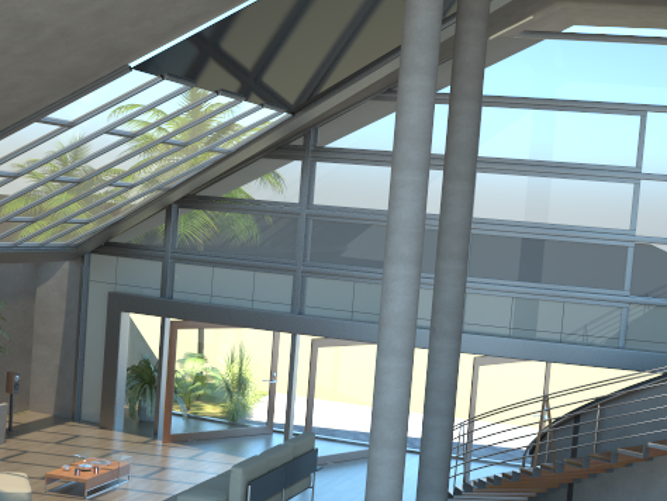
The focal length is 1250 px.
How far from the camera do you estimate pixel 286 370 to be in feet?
97.4

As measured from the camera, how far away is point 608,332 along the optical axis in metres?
17.9

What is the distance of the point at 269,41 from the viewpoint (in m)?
14.1

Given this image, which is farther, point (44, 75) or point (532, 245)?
point (532, 245)

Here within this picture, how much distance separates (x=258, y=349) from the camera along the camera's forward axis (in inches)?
830

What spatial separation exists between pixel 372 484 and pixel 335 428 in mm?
6948

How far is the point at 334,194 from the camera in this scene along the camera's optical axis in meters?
19.2

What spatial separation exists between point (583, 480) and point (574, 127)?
5.75 metres

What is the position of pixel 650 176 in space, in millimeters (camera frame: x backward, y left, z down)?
(-17714, -4521, -1050)

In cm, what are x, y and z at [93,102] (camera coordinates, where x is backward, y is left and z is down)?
(-1368, 259, -160)

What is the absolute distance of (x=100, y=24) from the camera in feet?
38.4

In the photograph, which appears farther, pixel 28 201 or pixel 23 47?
pixel 28 201

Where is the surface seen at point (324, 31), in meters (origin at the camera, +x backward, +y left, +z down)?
(-14.58, 0.10, -2.52)

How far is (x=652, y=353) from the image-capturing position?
690 inches

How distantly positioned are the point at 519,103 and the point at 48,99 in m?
7.60

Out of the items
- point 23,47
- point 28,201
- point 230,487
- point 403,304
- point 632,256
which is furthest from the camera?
point 632,256

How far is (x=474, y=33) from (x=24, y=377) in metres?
11.1

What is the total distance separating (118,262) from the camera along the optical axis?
20.9 m

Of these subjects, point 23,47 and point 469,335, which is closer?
point 23,47

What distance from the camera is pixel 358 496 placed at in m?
17.2

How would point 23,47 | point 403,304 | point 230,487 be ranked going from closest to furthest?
point 23,47
point 403,304
point 230,487

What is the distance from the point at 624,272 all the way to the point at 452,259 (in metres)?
4.44

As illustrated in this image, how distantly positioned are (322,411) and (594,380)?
1501 cm
